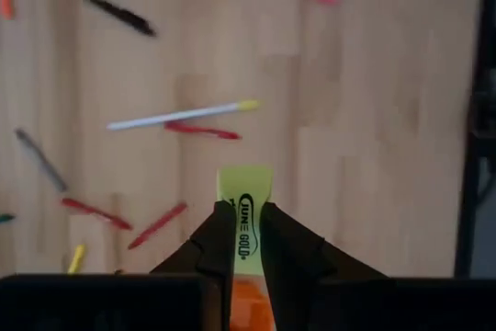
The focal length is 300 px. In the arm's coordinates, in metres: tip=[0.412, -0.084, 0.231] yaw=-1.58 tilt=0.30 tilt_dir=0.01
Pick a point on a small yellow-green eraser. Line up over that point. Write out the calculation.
Small yellow-green eraser: at (245, 185)
Going straight down, the gripper lands at: (251, 219)
Error right in the picture ≈ -0.002 m
Error up in the picture ≈ 0.013 m
Picture right, in the arm's axes = (cos(yaw), sin(yaw)) = (cos(-1.58), sin(-1.58)) = (-0.009, -1.000)
Picture up, in the arm's axes = (-sin(yaw), cos(yaw)) = (1.000, -0.009)
Move = error right × picture right + error up × picture up = -0.002 × (-0.009, -1.000) + 0.013 × (1.000, -0.009) = (0.013, 0.002) m
New position = tip + move = (0.412, -0.084) + (0.013, 0.002) = (0.425, -0.082) m
Distance to move = √(0.013² + 0.002²) = 0.013 m
Lined up to begin with (within 0.02 m)? 0.013 < 0.02, so yes
